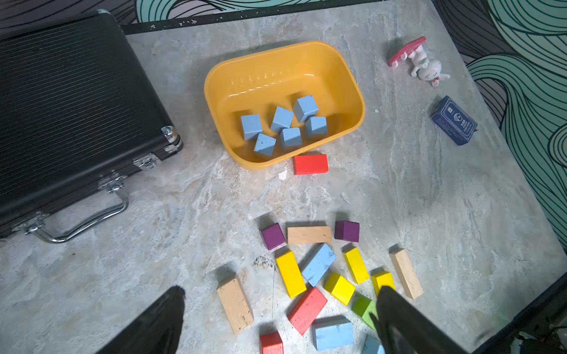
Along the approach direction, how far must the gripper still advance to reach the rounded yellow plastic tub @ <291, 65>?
About 35.3 cm.

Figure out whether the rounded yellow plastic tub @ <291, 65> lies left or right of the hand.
Right.

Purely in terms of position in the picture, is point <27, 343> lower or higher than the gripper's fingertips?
Lower.

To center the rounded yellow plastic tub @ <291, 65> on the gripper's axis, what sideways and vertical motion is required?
2.2 cm right and 10.0 cm up.

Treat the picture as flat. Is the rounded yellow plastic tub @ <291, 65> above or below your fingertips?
Above.

